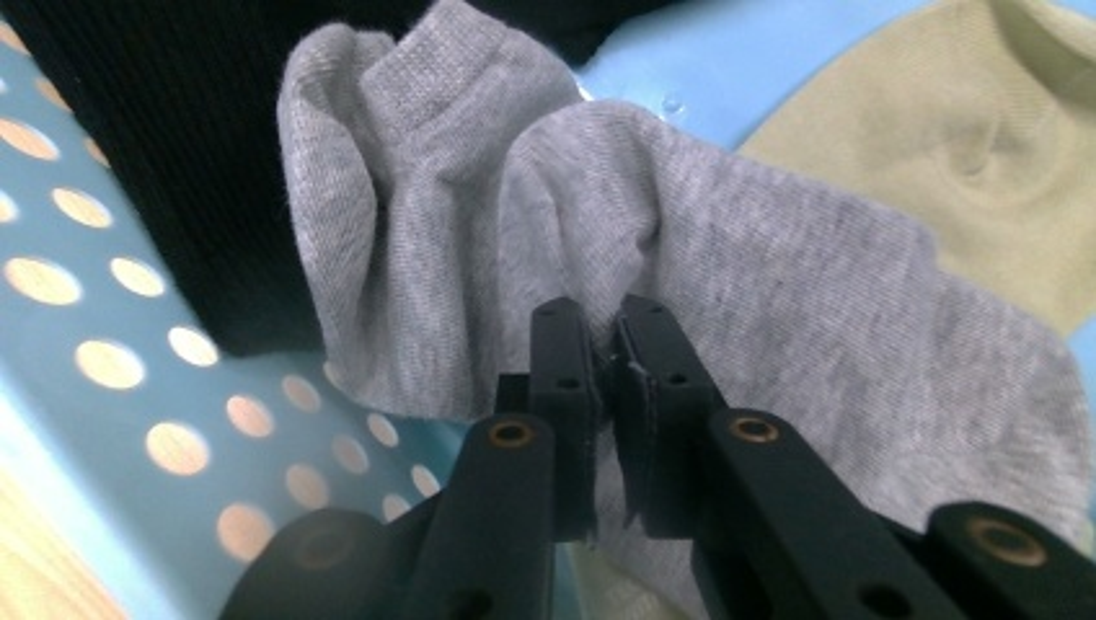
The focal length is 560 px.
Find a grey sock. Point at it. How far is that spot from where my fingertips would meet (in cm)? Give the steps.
Where the fingertips would meet: at (591, 342), depth ≈ 11.2 cm
Grey sock: at (776, 272), depth ≈ 10.8 cm
Forward = object depth - fingertip depth = 10.8 - 11.2 = -0.4 cm
Right of the fingertips ≈ 3.5 cm
Down from the fingertips ≈ -1.4 cm
Distance = sqrt(forward^2 + right^2 + down^2) = sqrt((-0.4)^2 + 3.5^2 + (-1.4)^2) = 3.8 cm
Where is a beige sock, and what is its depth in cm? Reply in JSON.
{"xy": [983, 143], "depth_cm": 12.3}
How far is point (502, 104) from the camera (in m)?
0.110
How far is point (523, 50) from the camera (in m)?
0.112
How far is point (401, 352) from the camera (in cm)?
10.5
